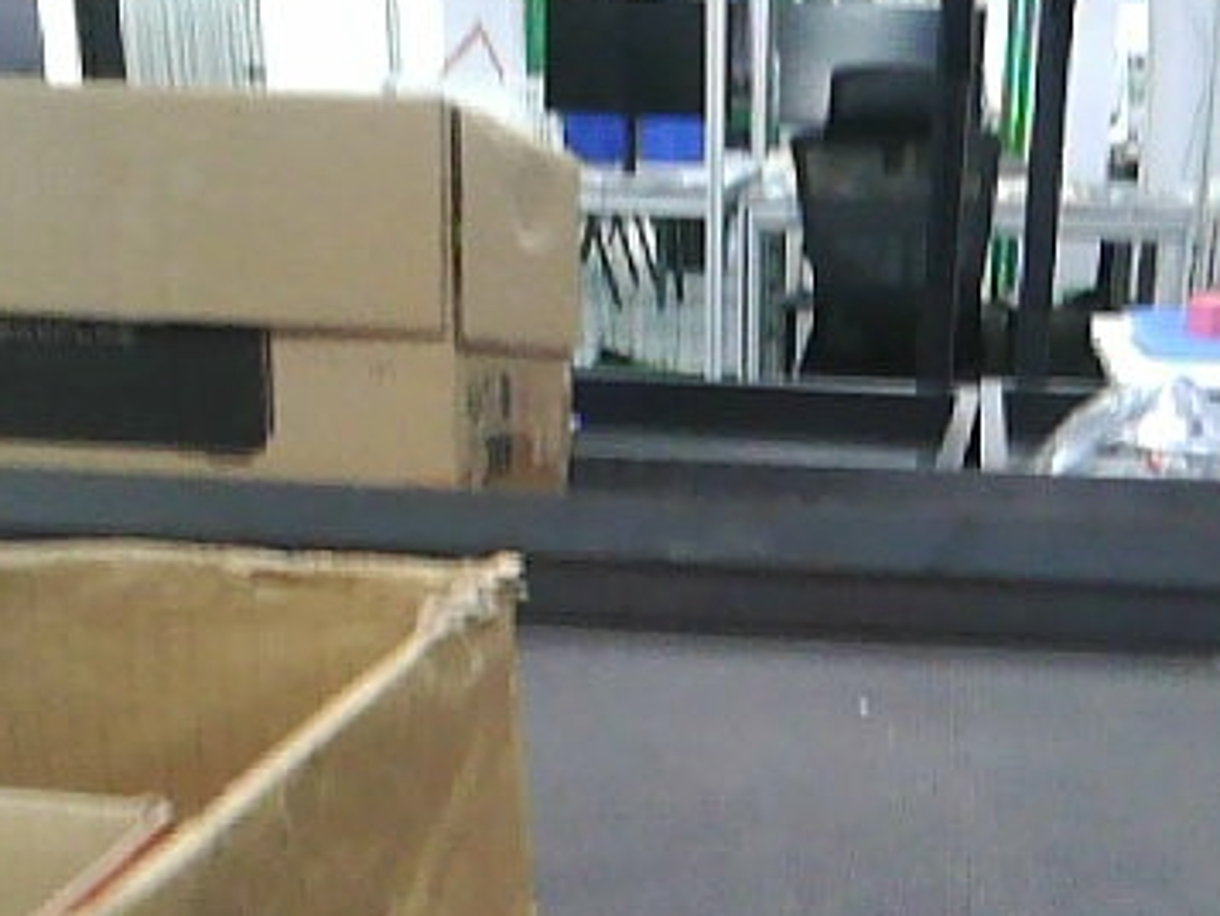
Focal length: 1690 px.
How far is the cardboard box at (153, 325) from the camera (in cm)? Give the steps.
Physical span ≈ 21.0 cm
Edge pixels: (147, 465), (164, 90)
Span in pixels = √((164 − 147)² + (465 − 90)²) = 375 px
Depth = focal length × physical span ÷ span in pixels = 1690 × 21.0 ÷ 375 = 94.6 cm
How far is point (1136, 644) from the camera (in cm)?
96.4
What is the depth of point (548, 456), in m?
1.152
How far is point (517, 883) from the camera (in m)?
0.424
